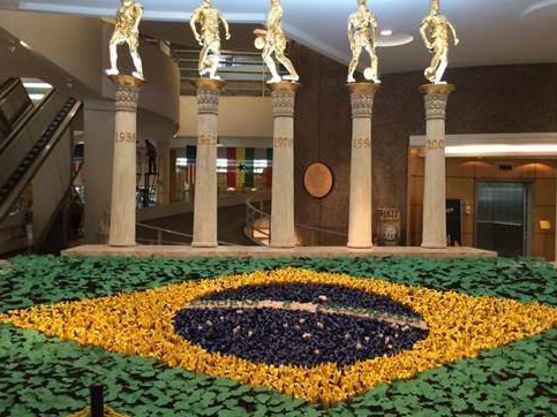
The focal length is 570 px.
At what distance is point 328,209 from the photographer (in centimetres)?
1671

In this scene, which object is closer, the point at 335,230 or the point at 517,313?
the point at 517,313

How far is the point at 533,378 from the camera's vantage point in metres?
5.03

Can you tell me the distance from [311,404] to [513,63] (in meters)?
12.5

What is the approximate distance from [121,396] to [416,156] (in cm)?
1277

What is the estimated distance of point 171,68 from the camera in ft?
69.9

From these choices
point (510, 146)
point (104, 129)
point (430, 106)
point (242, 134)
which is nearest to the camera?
point (430, 106)

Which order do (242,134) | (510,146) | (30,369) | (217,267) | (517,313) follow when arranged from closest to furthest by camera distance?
(30,369) < (517,313) < (217,267) < (510,146) < (242,134)

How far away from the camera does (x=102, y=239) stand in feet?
54.9

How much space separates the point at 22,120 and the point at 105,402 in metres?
16.7

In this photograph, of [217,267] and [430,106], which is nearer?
[217,267]

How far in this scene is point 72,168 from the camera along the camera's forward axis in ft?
64.7

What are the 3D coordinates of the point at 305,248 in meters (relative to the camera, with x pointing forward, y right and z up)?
(10.71, 0.50, -0.75)

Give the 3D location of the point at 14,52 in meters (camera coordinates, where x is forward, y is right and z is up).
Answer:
(13.40, -6.08, 3.60)

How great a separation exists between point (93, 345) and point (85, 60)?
11223mm

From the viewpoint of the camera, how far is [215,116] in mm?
10604

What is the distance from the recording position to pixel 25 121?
61.2ft

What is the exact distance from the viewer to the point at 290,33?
1265cm

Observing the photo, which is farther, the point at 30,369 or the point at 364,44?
the point at 364,44

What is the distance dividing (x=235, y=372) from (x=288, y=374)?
18.8 inches

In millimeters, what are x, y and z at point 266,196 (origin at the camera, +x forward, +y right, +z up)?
(25680, -510, 543)

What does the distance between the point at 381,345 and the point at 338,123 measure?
1105 cm

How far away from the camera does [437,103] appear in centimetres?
1063
